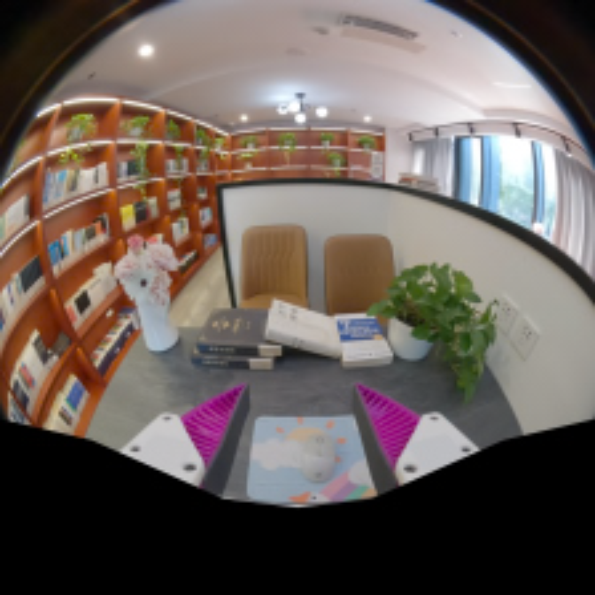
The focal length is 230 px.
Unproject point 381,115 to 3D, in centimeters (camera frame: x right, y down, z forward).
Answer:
(134.4, -294.0, 269.3)

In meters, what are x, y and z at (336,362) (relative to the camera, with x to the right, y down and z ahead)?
(0.104, 0.181, 0.617)

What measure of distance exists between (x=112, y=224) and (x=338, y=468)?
212.7cm

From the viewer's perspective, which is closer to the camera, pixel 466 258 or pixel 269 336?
pixel 269 336

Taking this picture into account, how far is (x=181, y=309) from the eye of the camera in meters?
2.308

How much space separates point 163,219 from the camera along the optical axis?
2.159m

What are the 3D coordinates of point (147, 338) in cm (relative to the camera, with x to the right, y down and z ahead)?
(-48.0, 13.3, 61.7)

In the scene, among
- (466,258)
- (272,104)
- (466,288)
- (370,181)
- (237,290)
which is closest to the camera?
(466,288)

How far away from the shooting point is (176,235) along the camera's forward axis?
99.76 inches

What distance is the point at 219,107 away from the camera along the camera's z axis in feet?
7.398

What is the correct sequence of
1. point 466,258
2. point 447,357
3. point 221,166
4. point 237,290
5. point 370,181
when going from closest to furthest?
1. point 447,357
2. point 466,258
3. point 370,181
4. point 237,290
5. point 221,166

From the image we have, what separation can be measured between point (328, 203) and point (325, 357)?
1104 millimetres

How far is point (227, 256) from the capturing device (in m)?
1.587

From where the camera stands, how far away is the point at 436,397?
1.563 ft

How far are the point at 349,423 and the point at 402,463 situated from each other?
0.444m

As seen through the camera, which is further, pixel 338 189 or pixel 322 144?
pixel 322 144

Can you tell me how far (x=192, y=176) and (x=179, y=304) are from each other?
176.8 cm

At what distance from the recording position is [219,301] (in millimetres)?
2450

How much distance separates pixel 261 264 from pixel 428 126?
12.282 feet

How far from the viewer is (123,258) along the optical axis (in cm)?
47.1

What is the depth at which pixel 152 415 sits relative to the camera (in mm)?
434

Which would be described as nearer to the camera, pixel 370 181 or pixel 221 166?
pixel 370 181

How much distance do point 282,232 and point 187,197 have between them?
2.259 m
